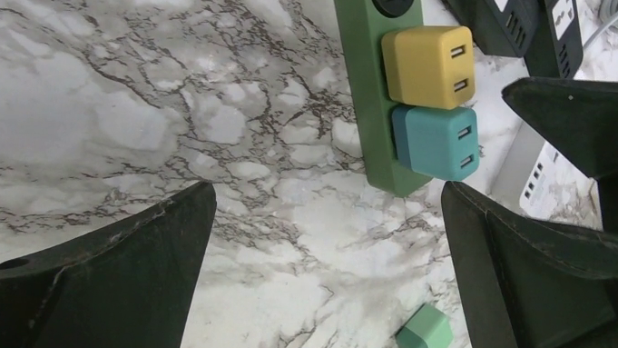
A crop window starts centred on the image; to move it farther from the yellow plug near (426, 50), should it slide right or left? Left.
If the yellow plug near (426, 50) and the green plug near (424, 336) swapped places, would the yellow plug near (426, 50) end up farther from the camera than it is now? Yes.
A caption banner slides in from one edge of the photo. From which edge, bottom or top, must it come to cover the green plug near (424, 336) before the yellow plug near (426, 50)? Bottom.
If the goal is to get the yellow plug near (426, 50) nearer the photo's vertical midline, should I tap its left or right side? Right.
